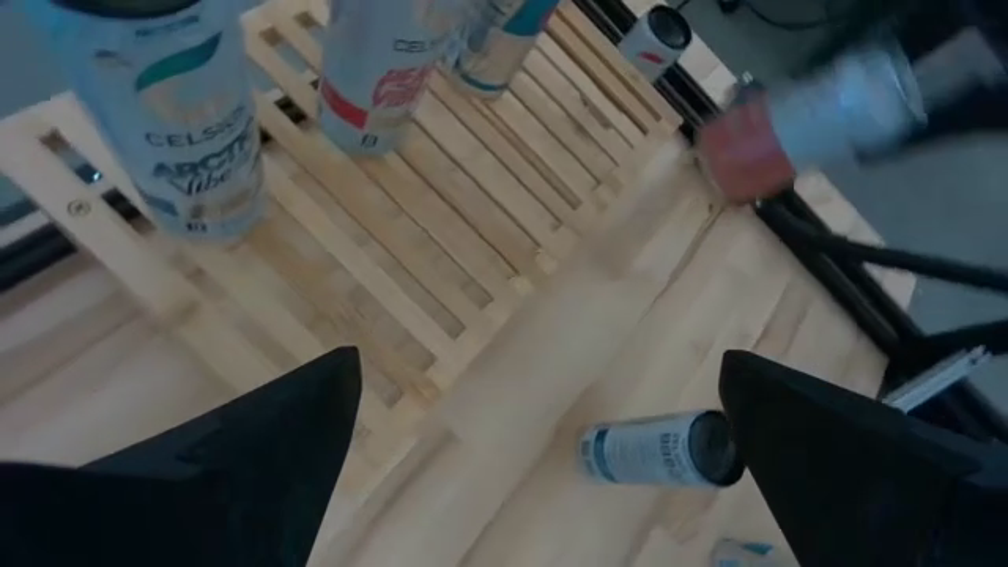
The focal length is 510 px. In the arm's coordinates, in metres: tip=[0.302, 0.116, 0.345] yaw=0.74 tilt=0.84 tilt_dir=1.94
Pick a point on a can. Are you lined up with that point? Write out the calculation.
Can: at (673, 449)
Spot straight below the gripper: (392, 459)
Gap right in the picture ≈ 0.209 m
Gap up in the picture ≈ 0.017 m
Picture right, in the arm's axes = (cos(yaw), sin(yaw)) = (cos(0.74), sin(0.74)) = (0.738, 0.674)
Picture up, in the arm's axes = (-sin(yaw), cos(yaw)) = (-0.674, 0.738)
Move = gap right · picture right + gap up · picture up = 0.209 · (0.738, 0.674) + 0.017 · (-0.674, 0.738) = (0.143, 0.153) m
Target = tip + move = (0.302, 0.116) + (0.143, 0.153) = (0.445, 0.269) m
Length of the move = √(0.143² + 0.153²) = 0.209 m
Lined up (within 0.02 m)? 0.209 ≥ 0.02, so no
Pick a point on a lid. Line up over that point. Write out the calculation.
Lid: at (715, 457)
Spot straight below the gripper: (392, 459)
Gap right in the picture ≈ 0.236 m
Gap up in the picture ≈ 0.011 m
Picture right, in the arm's axes = (cos(yaw), sin(yaw)) = (cos(0.74), sin(0.74)) = (0.738, 0.674)
Picture up, in the arm's axes = (-sin(yaw), cos(yaw)) = (-0.674, 0.738)
Move = gap right · picture right + gap up · picture up = 0.236 · (0.738, 0.674) + 0.011 · (-0.674, 0.738) = (0.167, 0.167) m
Target = tip + move = (0.302, 0.116) + (0.167, 0.167) = (0.469, 0.283) m
Length of the move = √(0.167² + 0.167²) = 0.236 m
Lined up to begin with (within 0.02 m)? 0.236 ≥ 0.02, so no
